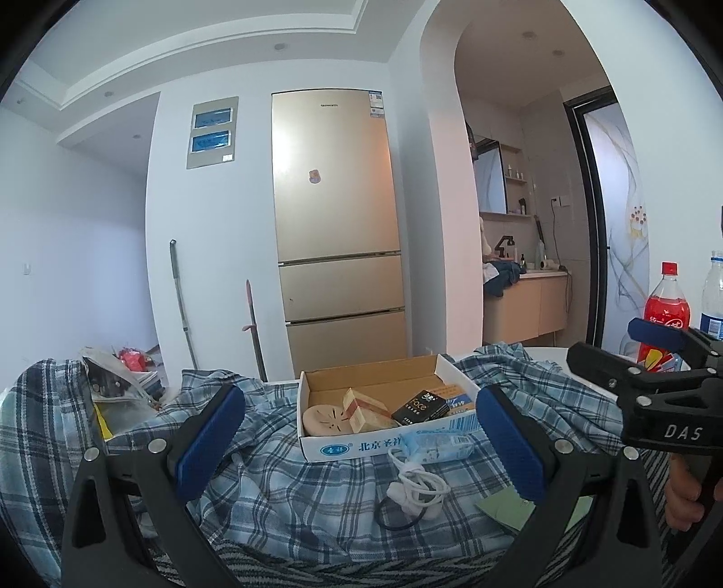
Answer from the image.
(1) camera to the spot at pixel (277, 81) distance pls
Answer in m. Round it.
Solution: Approximately 1.4 m.
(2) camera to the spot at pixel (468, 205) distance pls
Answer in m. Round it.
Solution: Approximately 1.3 m.
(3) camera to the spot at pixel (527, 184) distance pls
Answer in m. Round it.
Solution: Approximately 1.8 m.
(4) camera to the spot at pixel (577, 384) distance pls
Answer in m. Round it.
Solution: Approximately 0.3 m.
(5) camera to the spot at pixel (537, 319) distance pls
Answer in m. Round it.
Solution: Approximately 1.5 m.
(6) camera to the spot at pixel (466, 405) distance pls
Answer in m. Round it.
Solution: Approximately 0.3 m.
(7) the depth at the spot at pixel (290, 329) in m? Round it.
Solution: Approximately 1.1 m.
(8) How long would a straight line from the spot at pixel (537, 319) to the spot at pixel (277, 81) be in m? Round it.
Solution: Approximately 2.3 m.
